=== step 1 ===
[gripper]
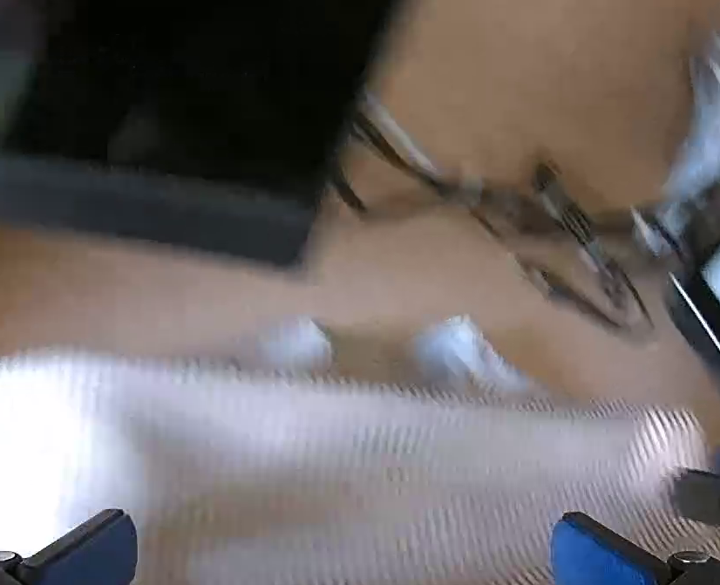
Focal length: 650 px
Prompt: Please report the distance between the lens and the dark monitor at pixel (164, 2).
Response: 118 mm.

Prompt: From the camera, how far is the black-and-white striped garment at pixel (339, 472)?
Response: 189 mm.

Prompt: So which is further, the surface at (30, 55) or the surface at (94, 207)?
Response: The surface at (94, 207).

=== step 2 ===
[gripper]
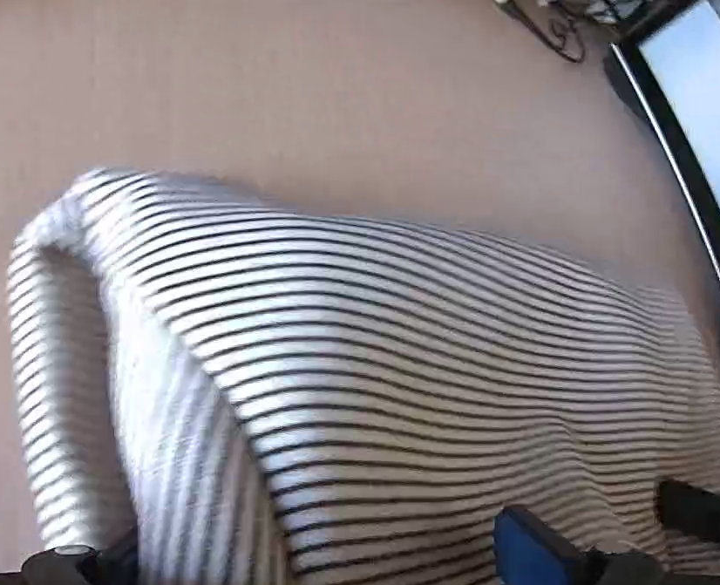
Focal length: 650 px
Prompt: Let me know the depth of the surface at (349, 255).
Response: 167 mm.

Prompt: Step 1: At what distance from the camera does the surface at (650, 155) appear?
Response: 458 mm.

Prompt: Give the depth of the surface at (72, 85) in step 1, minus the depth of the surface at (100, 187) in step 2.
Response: -32 mm.

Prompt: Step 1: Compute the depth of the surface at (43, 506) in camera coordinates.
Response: 146 mm.

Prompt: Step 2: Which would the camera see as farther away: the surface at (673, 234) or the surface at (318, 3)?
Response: The surface at (673, 234).

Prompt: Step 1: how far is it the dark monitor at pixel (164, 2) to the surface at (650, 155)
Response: 434 mm.

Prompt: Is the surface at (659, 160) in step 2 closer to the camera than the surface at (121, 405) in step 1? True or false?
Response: False.

